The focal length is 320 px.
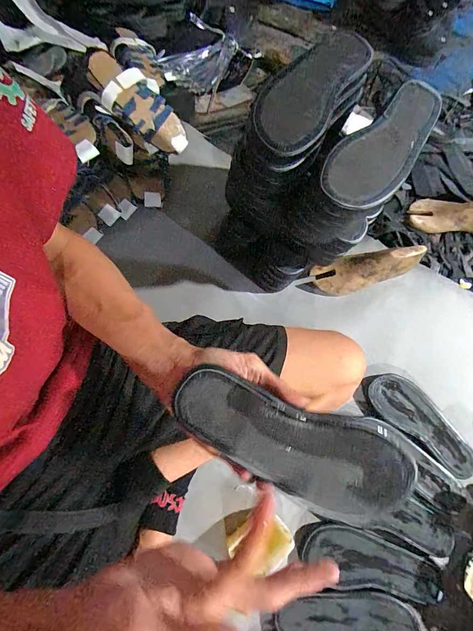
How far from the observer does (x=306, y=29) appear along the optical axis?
3.397 ft

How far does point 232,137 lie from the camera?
77.2 centimetres

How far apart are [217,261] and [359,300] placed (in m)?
0.324

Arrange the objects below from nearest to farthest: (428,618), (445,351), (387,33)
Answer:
(428,618) < (445,351) < (387,33)

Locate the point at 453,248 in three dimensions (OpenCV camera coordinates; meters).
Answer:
(0.510, -0.158, 0.764)

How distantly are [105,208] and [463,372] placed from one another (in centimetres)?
81.6

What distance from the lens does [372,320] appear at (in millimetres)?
688

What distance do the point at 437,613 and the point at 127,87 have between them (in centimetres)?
108.5

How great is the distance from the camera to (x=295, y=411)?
0.976 ft

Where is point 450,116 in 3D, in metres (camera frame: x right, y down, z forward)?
(0.647, -0.603, 0.983)

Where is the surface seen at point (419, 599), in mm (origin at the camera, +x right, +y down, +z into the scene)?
(300, 465, 530)

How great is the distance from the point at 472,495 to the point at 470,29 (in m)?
1.431

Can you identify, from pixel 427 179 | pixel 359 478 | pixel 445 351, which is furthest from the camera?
pixel 427 179

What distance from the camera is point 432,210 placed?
74.6 centimetres

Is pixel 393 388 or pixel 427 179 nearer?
pixel 393 388

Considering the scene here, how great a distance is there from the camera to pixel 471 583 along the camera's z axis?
19.56 inches

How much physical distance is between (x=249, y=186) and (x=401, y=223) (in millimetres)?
361

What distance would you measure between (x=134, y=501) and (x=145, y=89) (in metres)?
0.763

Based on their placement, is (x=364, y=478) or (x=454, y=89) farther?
(x=454, y=89)

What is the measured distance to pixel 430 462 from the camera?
0.596m

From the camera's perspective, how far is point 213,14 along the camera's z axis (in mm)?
1074

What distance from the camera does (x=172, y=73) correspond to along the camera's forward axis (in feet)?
2.478

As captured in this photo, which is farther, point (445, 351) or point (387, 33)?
point (387, 33)
